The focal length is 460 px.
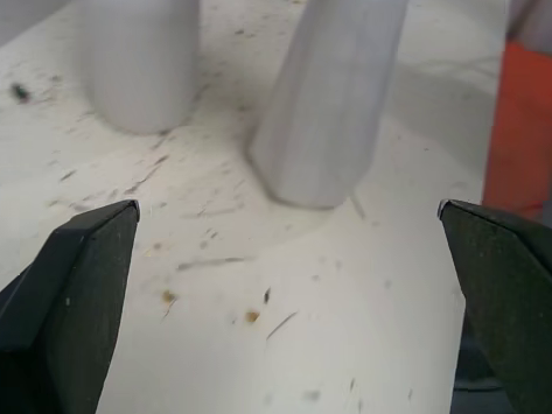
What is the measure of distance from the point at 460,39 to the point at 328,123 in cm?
29.1

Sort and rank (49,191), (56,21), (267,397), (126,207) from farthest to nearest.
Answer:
(56,21) → (49,191) → (267,397) → (126,207)

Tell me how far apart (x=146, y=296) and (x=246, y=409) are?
0.263 feet

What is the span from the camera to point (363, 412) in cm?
23.7

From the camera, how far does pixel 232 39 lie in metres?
0.406

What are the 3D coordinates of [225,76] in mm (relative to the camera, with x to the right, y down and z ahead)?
(-42, -108, 374)

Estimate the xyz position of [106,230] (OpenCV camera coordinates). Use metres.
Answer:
(-0.031, 0.004, 0.083)

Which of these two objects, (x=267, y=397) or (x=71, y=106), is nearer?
(x=267, y=397)

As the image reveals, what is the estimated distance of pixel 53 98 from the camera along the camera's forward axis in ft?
1.092

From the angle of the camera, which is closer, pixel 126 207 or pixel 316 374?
pixel 126 207

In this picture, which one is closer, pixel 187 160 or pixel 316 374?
pixel 316 374

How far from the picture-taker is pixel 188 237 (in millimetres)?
281

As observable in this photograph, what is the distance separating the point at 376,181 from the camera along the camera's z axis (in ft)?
1.081

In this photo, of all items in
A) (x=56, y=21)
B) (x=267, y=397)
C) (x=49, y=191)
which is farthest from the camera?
(x=56, y=21)

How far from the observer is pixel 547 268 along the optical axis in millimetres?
74

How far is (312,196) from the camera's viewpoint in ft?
0.966

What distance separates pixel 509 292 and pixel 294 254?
0.205m

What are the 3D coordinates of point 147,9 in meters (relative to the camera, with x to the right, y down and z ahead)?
(-0.072, -0.111, 0.248)

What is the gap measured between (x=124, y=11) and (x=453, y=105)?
10.98 inches

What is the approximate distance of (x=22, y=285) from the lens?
6.6 centimetres

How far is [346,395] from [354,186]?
130 millimetres

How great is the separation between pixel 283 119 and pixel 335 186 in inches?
2.24

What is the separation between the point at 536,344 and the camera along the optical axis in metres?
0.076
